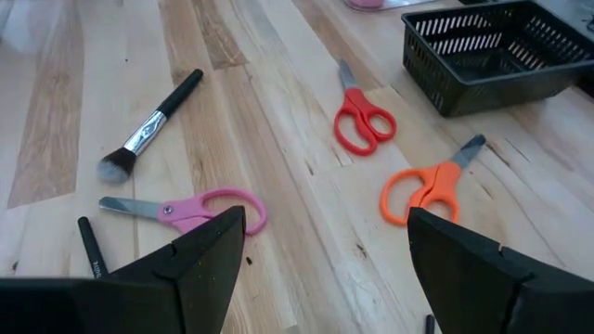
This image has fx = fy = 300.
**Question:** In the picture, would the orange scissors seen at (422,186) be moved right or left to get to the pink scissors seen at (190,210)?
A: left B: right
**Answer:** A

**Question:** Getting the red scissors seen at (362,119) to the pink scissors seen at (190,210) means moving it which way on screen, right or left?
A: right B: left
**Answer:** B

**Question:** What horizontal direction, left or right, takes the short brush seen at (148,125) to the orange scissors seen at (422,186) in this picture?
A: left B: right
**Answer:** B

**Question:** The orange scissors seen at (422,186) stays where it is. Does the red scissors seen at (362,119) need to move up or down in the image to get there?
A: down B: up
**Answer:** A

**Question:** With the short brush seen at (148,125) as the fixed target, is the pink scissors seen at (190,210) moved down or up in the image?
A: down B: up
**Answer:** B

